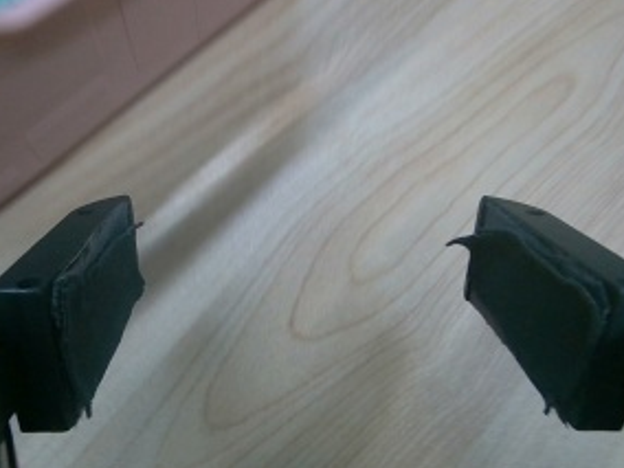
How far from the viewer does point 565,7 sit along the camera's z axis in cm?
18.2

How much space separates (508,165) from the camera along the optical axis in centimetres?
15.2

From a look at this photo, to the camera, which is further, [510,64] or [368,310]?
[510,64]

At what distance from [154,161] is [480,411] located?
0.113 metres

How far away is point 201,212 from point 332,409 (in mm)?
65

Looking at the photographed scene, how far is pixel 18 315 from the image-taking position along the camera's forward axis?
0.065 metres

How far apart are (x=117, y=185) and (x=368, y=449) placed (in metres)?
0.099

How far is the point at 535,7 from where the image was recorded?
0.180m

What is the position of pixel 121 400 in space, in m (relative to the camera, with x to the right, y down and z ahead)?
(-0.047, 0.041, 0.114)

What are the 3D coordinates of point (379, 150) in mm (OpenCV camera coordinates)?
(20, -26, 150)

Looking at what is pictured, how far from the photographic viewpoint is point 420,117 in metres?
0.156

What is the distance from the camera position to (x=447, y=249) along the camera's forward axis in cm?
13.8

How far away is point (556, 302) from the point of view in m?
0.080

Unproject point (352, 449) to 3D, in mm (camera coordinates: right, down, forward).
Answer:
(9, 52, 115)

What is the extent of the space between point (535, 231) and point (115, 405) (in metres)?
0.101

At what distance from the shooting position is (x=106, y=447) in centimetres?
11.0

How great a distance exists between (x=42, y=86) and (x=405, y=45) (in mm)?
117

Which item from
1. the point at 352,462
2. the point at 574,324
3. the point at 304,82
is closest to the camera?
the point at 574,324

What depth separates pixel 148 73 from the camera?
143 millimetres

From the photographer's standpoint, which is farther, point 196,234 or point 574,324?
point 196,234

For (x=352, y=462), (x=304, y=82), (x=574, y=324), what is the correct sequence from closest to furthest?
(x=574, y=324)
(x=352, y=462)
(x=304, y=82)

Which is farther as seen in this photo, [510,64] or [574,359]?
[510,64]
